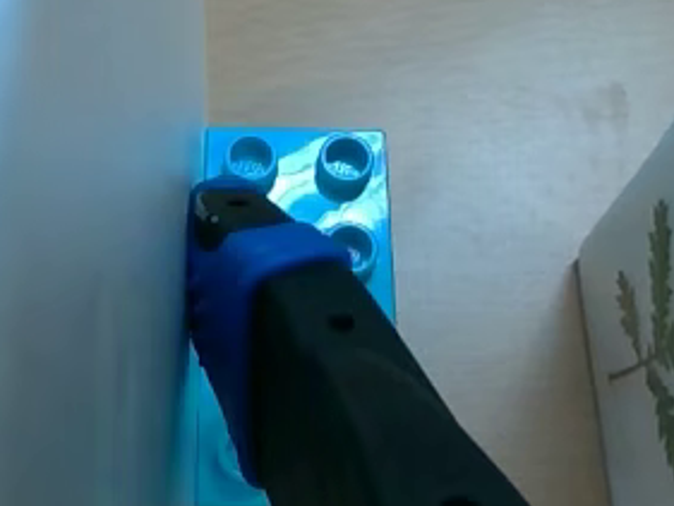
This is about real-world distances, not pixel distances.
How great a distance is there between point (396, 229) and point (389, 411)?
0.403 feet

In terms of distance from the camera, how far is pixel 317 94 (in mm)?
212

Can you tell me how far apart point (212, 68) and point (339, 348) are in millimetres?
137

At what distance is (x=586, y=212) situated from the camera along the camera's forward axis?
204 mm

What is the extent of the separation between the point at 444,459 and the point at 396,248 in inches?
4.96

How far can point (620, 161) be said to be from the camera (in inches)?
8.21

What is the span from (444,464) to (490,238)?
0.130m

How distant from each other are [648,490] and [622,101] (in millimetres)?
90

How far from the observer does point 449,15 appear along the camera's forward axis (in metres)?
0.220

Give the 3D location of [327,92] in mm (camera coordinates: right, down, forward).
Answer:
(-2, -37, 213)

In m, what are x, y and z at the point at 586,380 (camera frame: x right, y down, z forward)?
(0.049, 0.025, 0.192)

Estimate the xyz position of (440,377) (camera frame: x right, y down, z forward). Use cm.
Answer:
(2.0, 2.4, 19.1)

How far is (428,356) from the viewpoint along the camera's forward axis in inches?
7.58

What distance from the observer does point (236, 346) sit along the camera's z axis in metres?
0.108

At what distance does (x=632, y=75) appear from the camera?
8.50 inches

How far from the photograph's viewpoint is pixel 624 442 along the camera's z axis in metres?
0.173

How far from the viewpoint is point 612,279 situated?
0.571 feet
